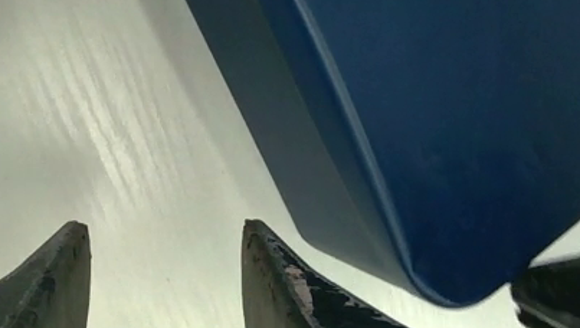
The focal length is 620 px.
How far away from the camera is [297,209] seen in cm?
22.8

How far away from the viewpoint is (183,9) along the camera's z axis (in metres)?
0.203

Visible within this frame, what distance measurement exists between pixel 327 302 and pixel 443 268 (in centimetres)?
9.9

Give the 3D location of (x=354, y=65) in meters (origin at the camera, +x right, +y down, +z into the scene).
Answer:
(0.015, -0.025, 0.163)

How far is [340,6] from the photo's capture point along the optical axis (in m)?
0.158

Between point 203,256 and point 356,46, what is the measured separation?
9.8cm

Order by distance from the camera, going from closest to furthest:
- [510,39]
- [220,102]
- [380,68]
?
[380,68], [510,39], [220,102]

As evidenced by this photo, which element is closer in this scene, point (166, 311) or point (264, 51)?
point (264, 51)

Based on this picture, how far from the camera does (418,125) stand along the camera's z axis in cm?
17.7

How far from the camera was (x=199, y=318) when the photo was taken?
0.223 metres

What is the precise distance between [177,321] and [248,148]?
6.7cm

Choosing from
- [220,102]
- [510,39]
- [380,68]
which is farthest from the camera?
[220,102]

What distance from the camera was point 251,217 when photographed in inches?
9.03

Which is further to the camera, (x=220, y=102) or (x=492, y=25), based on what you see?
(x=220, y=102)

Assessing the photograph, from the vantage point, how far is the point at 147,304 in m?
0.211

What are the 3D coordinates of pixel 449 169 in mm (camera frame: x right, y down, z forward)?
(43, 1, 185)

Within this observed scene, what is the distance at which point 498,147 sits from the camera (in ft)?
0.639

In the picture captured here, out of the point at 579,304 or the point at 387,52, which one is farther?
the point at 579,304

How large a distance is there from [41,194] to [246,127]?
76mm

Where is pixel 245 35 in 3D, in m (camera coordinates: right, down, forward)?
(-0.013, -0.037, 0.180)

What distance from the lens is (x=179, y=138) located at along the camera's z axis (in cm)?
20.9

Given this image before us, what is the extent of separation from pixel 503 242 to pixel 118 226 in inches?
4.69

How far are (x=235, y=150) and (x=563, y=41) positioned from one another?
10.7cm
